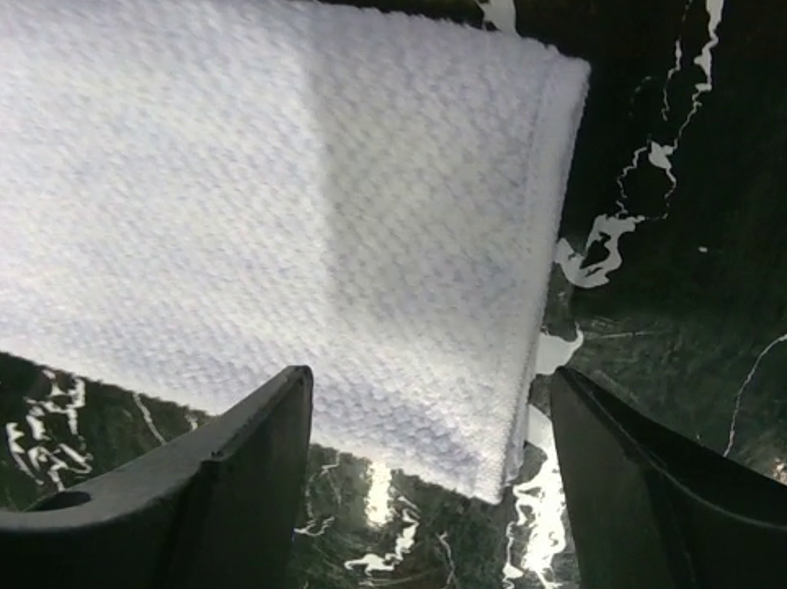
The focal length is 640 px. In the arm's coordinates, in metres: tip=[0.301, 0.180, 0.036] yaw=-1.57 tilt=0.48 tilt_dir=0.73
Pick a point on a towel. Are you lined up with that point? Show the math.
Towel: pixel (186, 190)
Spot straight below the gripper: (454, 339)
Gap right in the picture ~ -0.073 m
Gap up in the picture ~ 0.033 m
Picture right, in the arm's axes = (cos(yaw), sin(yaw)) = (cos(-1.57), sin(-1.57)) = (0.001, -1.000)
Picture up, in the arm's axes = (-sin(yaw), cos(yaw)) = (1.000, 0.001)
Move = gap right * picture right + gap up * picture up = -0.073 * (0.001, -1.000) + 0.033 * (1.000, 0.001) = (0.033, 0.073) m
Target = tip + move = (0.301, 0.180) + (0.033, 0.073) = (0.334, 0.253) m
Distance to move = sqrt(0.033**2 + 0.073**2) = 0.080 m
Lined up (within 0.02 m)? 0.080 >= 0.02, so no
